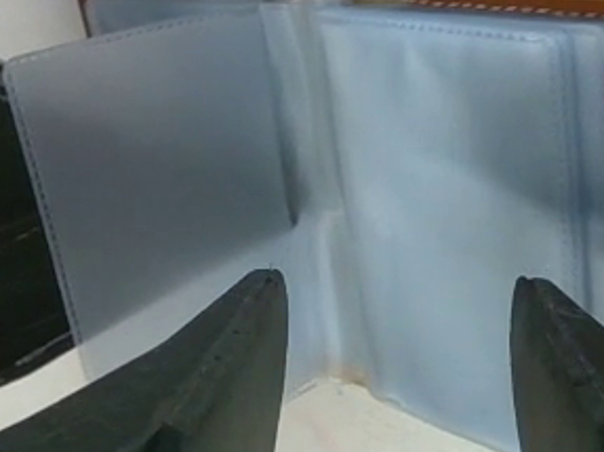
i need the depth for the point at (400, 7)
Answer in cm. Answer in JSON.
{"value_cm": 17.1}
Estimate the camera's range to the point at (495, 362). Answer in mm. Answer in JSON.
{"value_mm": 184}
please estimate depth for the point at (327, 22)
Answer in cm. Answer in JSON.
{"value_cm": 18.2}
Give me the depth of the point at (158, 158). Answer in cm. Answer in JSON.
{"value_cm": 18.9}
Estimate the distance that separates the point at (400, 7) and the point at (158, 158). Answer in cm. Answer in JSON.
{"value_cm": 5.8}
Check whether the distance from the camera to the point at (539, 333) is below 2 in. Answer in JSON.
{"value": false}
